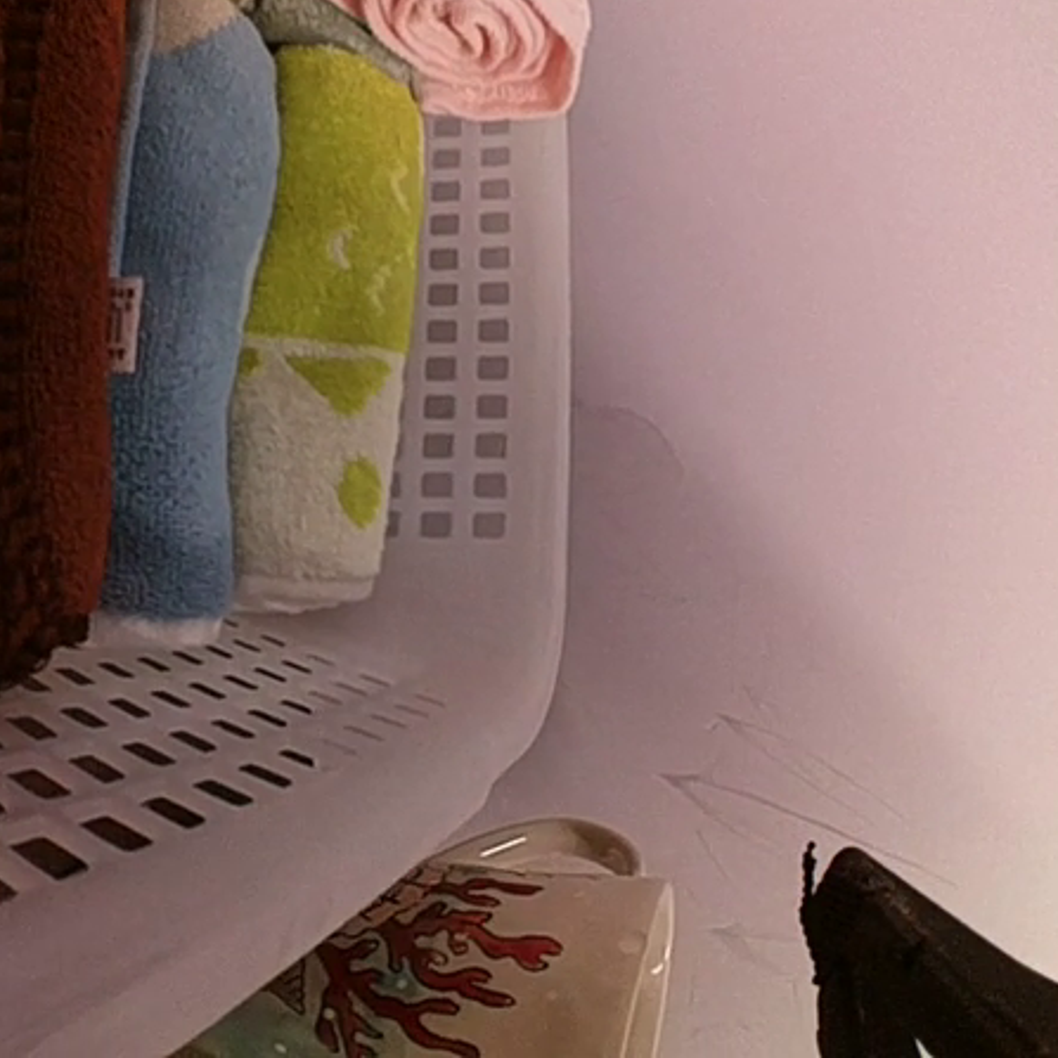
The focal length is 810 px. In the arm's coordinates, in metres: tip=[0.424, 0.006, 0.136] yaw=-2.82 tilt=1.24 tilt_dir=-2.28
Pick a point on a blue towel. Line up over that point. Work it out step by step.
Blue towel: at (207, 133)
Where the gripper would land: (301, 883)
Offset right in the image ≈ 0.018 m, ignoring height (the point only appears left of the landing spot because of the viewpoint)
Offset up in the image ≈ 0.129 m
Image right, in the arm's axes = (cos(yaw), sin(yaw)) = (cos(-2.82), sin(-2.82)) = (-0.949, -0.316)
Image up, in the arm's axes = (-sin(yaw), cos(yaw)) = (0.316, -0.949)
Move = offset right × image right + offset up × image up = 0.018 × (-0.949, -0.316) + 0.129 × (0.316, -0.949) = (0.024, -0.128) m
New position = tip + move = (0.424, 0.006) + (0.024, -0.128) = (0.448, -0.122) m
Length of the move = √(0.024² + (-0.128)²) = 0.130 m
Already lined up (within 0.02 m)? 0.130 ≥ 0.02, so no
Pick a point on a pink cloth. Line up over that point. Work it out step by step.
Pink cloth: at (481, 3)
Where the gripper would land: (301, 883)
Offset right in the image ≈ 0.057 m
Offset up in the image ≈ 0.175 m
Image right, in the arm's axes = (cos(yaw), sin(yaw)) = (cos(-2.82), sin(-2.82)) = (-0.949, -0.316)
Image up, in the arm's axes = (-sin(yaw), cos(yaw)) = (0.316, -0.949)
Move = offset right × image right + offset up × image up = 0.057 × (-0.949, -0.316) + 0.175 × (0.316, -0.949) = (0.001, -0.184) m
New position = tip + move = (0.424, 0.006) + (0.001, -0.184) = (0.425, -0.178) m
Length of the move = √(0.001² + (-0.184)²) = 0.184 m
Already lined up (within 0.02 m)? 0.184 ≥ 0.02, so no
